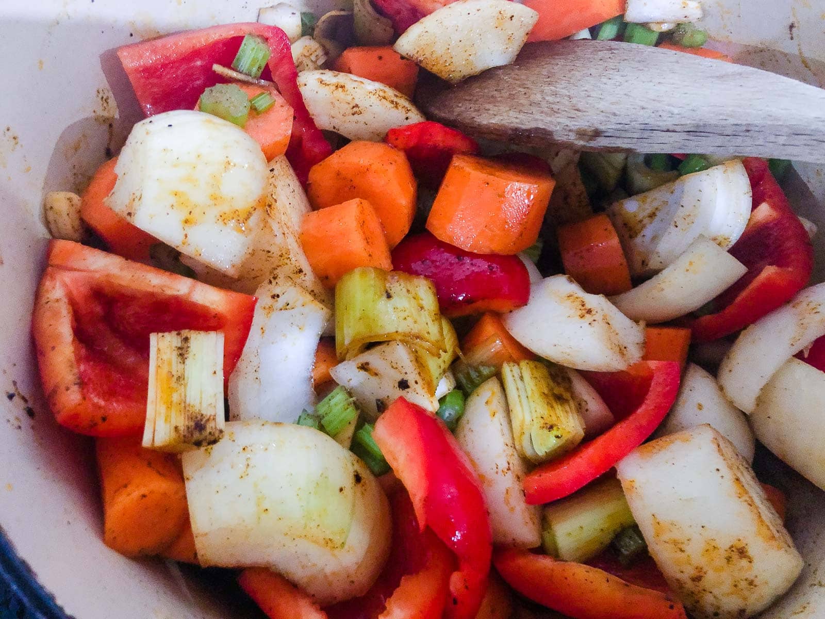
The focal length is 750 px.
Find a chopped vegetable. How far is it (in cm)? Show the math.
Position in the image: (117, 332)
Edges: (39, 364), (249, 296)
Size in pixels = √((249 − 39)² + (364 − 296)²) = 221 px
True size ≈ 4.4 cm
Distance = focal length × true size / size in pixels = 750 × 4.4 / 221 = 14.9 cm
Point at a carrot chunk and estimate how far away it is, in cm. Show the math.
Position in the image: (489, 206)
Edges: (430, 212), (548, 197)
Size in pixels = √((548 − 430)² + (212 − 197)²) = 119 px
True size ≈ 2.9 cm
Distance = focal length × true size / size in pixels = 750 × 2.9 / 119 = 18.3 cm
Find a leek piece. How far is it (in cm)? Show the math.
Position in the image: (185, 390)
Edges: (177, 452), (192, 331)
Size in pixels = √((192 − 177)² + (452 − 331)²) = 122 px
True size ≈ 2.3 cm
Distance = focal length × true size / size in pixels = 750 × 2.3 / 122 = 14.1 cm
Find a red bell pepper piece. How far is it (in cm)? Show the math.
Position in the image: (195, 74)
Edges: (126, 45), (328, 143)
Size in pixels = √((328 − 126)² + (143 − 45)²) = 225 px
True size ≈ 5.4 cm
Distance = focal length × true size / size in pixels = 750 × 5.4 / 225 = 18.0 cm
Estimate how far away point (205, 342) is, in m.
0.149
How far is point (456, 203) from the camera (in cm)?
18.3
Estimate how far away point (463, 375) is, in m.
0.184
